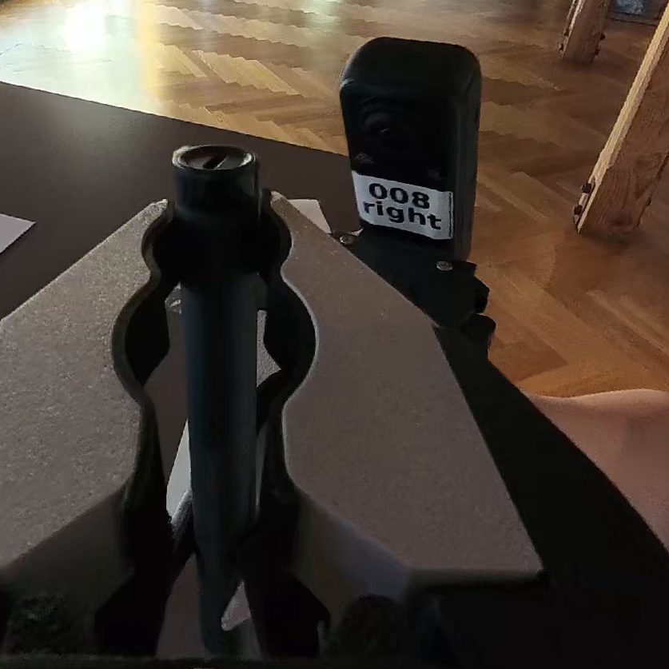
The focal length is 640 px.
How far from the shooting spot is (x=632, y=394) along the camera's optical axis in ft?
1.559

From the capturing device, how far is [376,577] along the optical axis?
70 millimetres

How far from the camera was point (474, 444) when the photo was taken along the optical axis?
0.083 metres

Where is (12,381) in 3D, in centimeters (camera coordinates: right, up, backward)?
(-4.4, -0.6, -8.1)

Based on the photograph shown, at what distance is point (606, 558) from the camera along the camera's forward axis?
0.241ft

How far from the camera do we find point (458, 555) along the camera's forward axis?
0.071m

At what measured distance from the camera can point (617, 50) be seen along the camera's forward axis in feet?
15.705

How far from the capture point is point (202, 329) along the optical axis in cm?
13.0

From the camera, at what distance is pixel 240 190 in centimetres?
11.4

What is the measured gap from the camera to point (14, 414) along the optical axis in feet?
0.252
